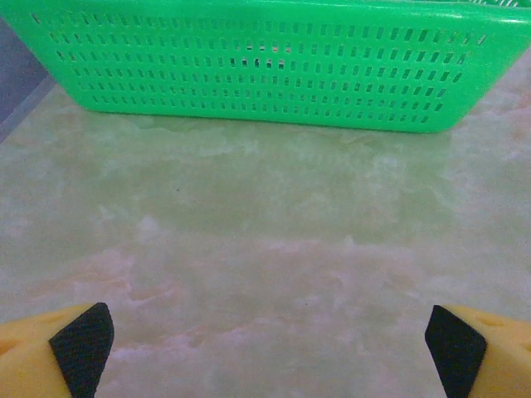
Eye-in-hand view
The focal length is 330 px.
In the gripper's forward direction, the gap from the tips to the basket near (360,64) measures 126 millimetres.
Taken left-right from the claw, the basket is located 49 millimetres right.
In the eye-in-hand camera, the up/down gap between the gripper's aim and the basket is 50 millimetres up.
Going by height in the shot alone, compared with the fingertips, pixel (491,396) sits lower.
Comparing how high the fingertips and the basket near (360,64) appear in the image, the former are lower.
